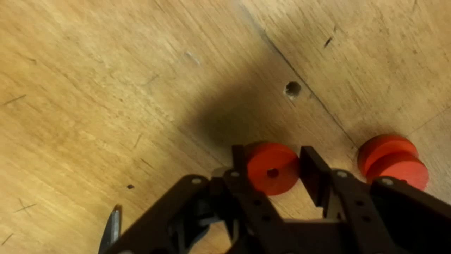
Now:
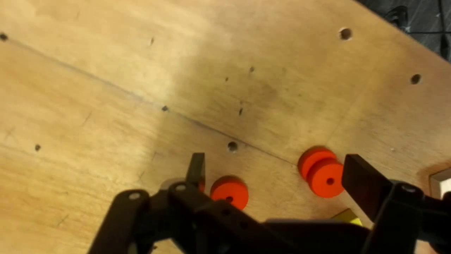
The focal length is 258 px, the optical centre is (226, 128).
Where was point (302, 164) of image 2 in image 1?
[370, 150]
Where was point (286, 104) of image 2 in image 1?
[391, 57]
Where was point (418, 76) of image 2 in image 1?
out of view
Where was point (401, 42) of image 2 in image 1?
out of view
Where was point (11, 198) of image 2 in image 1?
out of view
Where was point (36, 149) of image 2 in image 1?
out of view
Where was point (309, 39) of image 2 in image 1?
out of view
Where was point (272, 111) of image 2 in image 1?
[368, 59]
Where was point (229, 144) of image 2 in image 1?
[290, 84]
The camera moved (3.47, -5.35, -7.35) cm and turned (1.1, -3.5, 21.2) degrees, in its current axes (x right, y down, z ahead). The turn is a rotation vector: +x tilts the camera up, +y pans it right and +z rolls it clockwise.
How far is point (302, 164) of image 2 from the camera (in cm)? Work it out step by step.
In image 1: (370, 150)
Lens distortion: small
Corrected for the turn = (370, 150) rotated by (-1.1, 3.5, -21.2) degrees = (390, 97)
Parallax in x = 390 - 302 = 88 px
Pixels from centre = 390 - 226 = 164 px
Depth = (focal length * move right - pixels from centre * move ahead) / parallax = (258 * 3.47 - 164 * (-7.35)) / 88 = (895.26 - (-1205.4)) / 88 = 2100.66 / 88 = 23.9 cm
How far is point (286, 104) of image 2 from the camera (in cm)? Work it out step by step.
In image 1: (391, 57)
Lens distortion: small
Corrected for the turn = (391, 57) rotated by (-1.1, 3.5, -21.2) degrees = (375, 0)
Parallax in y = 0 - 104 = -104 px
Pixels from centre = 0 - 128 = -128 px
Depth = (focal length * move down - pixels from centre * move ahead) / parallax = (258 * (-5.35) - (-128) * (-7.35)) / (-104) = (-1380.3 - 940.8) / (-104) = -2321.1 / (-104) = 22.3 cm
